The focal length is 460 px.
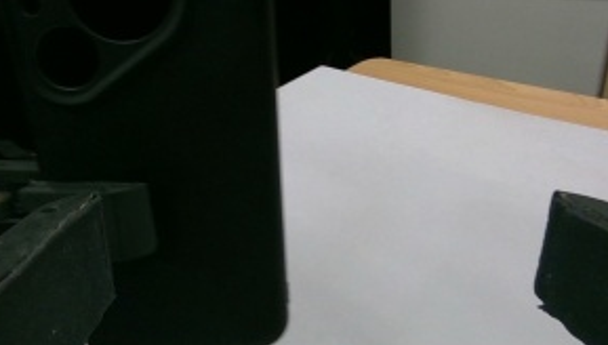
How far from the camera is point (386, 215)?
1.104 feet

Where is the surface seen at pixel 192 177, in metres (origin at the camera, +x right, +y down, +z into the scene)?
(-0.035, 0.002, 0.139)

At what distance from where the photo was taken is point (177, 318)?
0.510ft

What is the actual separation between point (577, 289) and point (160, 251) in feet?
0.379

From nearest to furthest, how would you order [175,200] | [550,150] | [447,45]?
1. [175,200]
2. [550,150]
3. [447,45]

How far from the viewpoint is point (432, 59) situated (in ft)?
5.643

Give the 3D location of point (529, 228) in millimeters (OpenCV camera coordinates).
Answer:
(147, 37, 305)

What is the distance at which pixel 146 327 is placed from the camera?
15.6 cm

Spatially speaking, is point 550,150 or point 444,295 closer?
point 444,295

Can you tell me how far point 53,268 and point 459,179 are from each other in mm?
337

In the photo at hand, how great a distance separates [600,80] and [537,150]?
120.5 centimetres

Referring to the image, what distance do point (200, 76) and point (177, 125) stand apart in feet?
0.053

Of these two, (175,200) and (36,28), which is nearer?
(36,28)

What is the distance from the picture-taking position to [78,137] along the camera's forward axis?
0.133 metres

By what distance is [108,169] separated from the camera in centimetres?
13.7

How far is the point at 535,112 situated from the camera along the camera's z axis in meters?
0.464

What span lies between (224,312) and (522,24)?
1.529 metres

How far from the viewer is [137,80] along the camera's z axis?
128 millimetres

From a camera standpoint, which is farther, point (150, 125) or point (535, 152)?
point (535, 152)

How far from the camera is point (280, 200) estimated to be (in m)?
0.146

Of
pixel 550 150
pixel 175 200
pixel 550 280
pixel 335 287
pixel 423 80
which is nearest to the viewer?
pixel 550 280

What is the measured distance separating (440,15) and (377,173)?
1.396 metres

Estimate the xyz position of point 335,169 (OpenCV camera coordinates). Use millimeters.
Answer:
(27, -3, 397)
